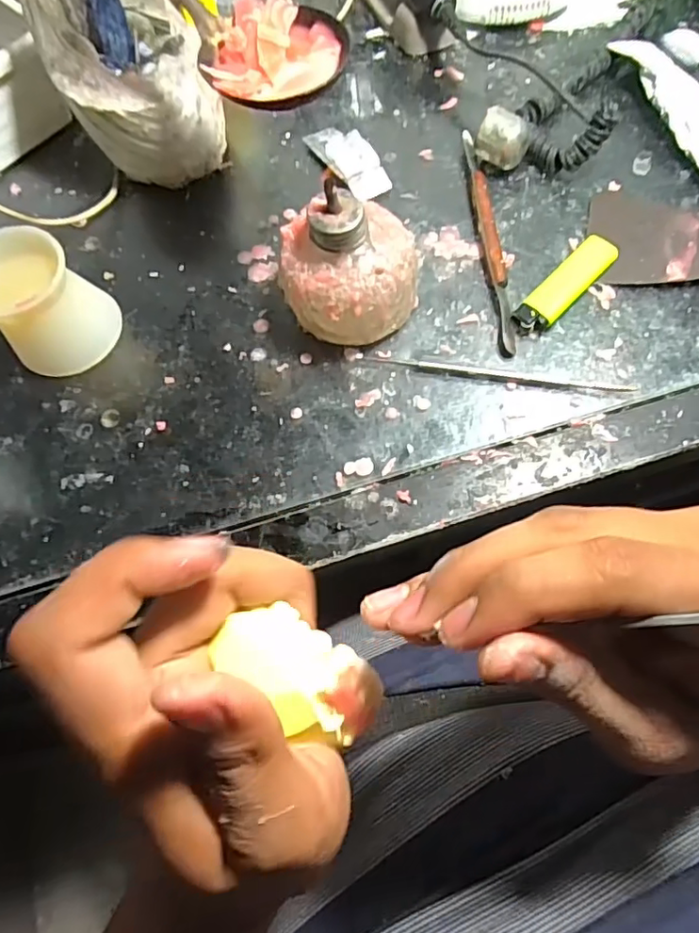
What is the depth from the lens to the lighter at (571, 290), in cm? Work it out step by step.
Edge pixels: (609, 241), (519, 331)
Actual size across the line of sight ≈ 7.7 cm
Size in pixels = √((609 - 519)² + (331 - 241)²) = 127 px
Focal length ≈ 560 px
Distance from the camera = focal length · actual size / size in pixels = 560 · 7.7 / 127 = 34.0 cm
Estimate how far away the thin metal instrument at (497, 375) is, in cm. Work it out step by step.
Edge pixels: (359, 358), (633, 392)
Actual size across the line of sight ≈ 16.0 cm
Size in pixels = √((633 - 359)² + (392 - 358)²) = 276 px
Distance from the camera = focal length · actual size / size in pixels = 560 · 16.0 / 276 = 32.5 cm
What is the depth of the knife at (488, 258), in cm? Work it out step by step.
Edge pixels: (466, 131), (512, 358)
Actual size across the line of sight ≈ 14.6 cm
Size in pixels = √((512 - 466)² + (358 - 131)²) = 232 px
Distance from the camera = focal length · actual size / size in pixels = 560 · 14.6 / 232 = 35.2 cm
